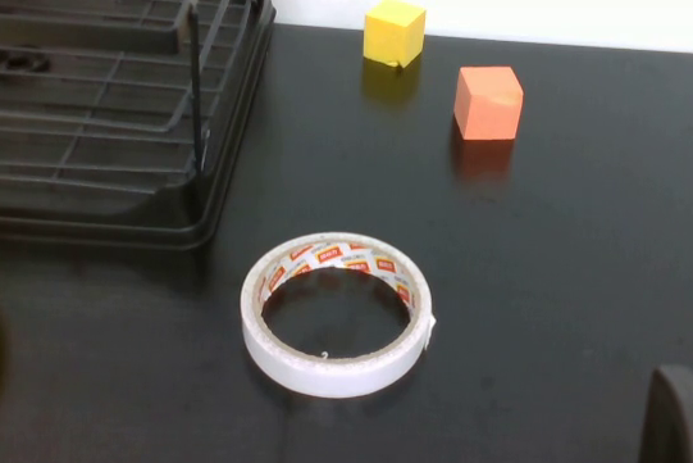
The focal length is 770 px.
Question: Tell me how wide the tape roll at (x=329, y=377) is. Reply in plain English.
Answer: It's about 9.1 cm across.

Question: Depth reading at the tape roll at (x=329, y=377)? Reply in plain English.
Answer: Somewhere near 35.0 cm.

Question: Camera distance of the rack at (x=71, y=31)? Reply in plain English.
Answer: Maybe 33.9 cm.

